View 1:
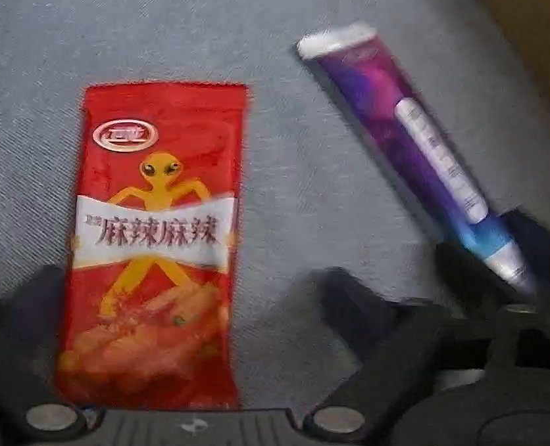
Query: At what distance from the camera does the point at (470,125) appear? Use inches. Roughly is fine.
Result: 8 inches.
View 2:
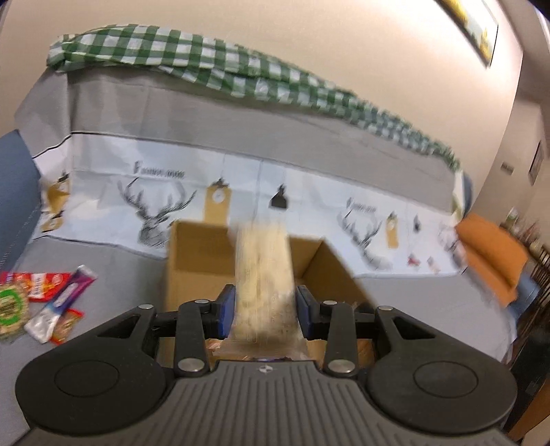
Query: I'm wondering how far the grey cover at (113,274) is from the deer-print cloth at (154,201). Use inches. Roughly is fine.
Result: 9 inches.
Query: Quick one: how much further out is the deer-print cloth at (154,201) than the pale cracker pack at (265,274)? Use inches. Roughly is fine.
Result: 16 inches.
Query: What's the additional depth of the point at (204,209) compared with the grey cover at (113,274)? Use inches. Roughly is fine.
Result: 9 inches.
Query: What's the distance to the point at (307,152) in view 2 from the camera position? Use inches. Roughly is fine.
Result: 27 inches.
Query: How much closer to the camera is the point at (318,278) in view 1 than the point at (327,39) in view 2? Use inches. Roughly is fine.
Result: 20 inches.
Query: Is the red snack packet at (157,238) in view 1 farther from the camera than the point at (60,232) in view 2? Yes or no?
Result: No.
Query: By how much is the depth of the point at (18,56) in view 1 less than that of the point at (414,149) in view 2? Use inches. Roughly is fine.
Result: 27 inches.
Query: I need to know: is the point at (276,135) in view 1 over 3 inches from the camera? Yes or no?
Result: Yes.
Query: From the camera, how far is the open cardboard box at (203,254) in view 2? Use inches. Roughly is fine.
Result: 16 inches.
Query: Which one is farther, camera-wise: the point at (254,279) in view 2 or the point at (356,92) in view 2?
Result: The point at (356,92) in view 2.
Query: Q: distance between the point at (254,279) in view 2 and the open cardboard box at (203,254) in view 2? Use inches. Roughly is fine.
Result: 11 inches.
